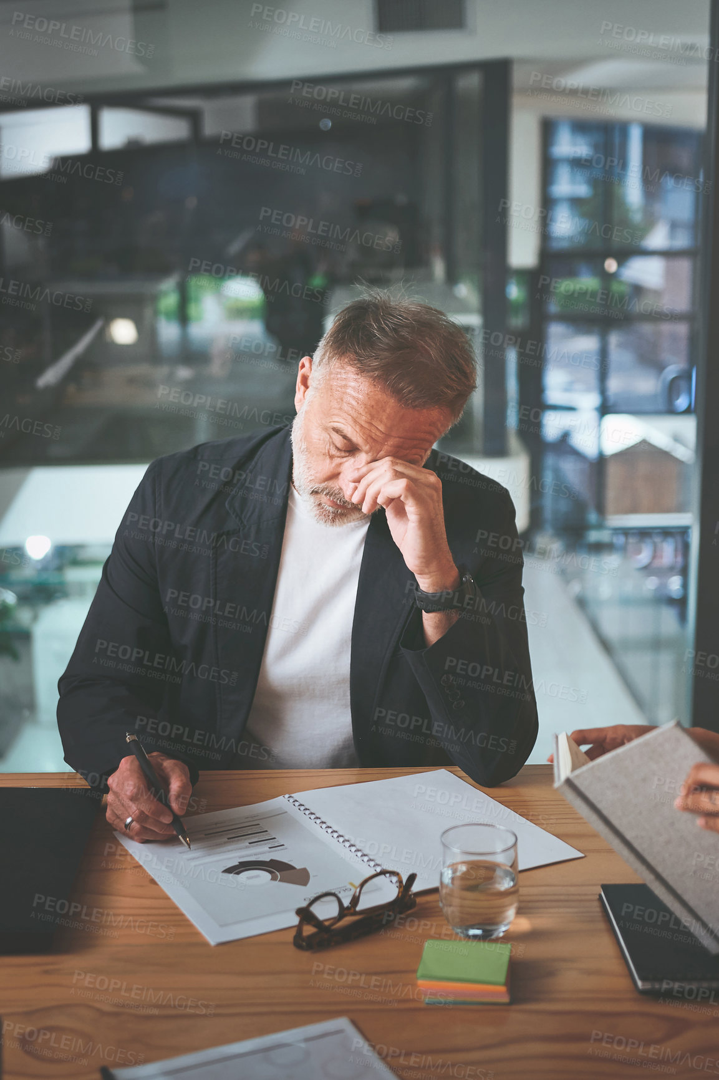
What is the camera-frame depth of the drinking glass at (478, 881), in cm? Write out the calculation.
Edges: (478, 823), (478, 939)
True size across the view ≈ 11.1 cm
Size in pixels = 939 − 823 = 116 px
Focal length ≈ 900 px
Depth = focal length × true size / size in pixels = 900 × 11.1 / 116 = 86.1 cm
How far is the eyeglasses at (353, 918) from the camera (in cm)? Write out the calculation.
Edges: (293, 939), (412, 893)
True size across the view ≈ 12.6 cm
Size in pixels = √((412 − 293)² + (939 − 893)²) = 128 px
Depth = focal length × true size / size in pixels = 900 × 12.6 / 128 = 88.6 cm
